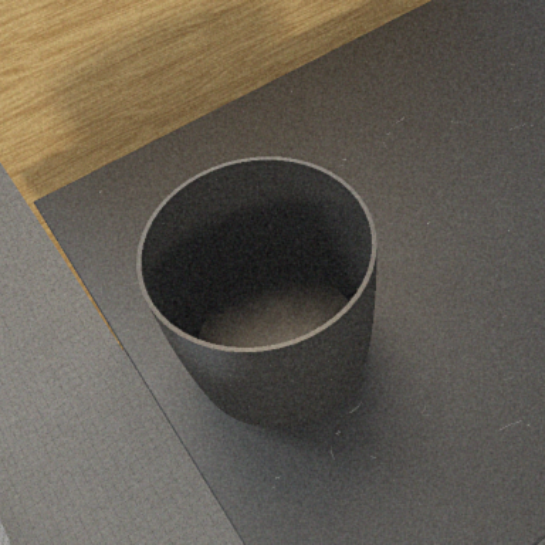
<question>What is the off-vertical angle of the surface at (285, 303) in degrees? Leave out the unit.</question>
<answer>90</answer>
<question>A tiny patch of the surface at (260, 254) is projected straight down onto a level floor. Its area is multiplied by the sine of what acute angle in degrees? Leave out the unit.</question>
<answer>5</answer>
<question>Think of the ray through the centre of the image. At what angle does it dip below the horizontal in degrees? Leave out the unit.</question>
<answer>55</answer>
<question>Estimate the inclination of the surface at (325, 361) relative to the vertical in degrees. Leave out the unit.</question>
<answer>1</answer>
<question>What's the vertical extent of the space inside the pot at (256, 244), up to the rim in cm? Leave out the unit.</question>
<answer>19.4</answer>
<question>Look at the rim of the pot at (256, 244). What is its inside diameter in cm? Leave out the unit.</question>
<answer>21.6</answer>
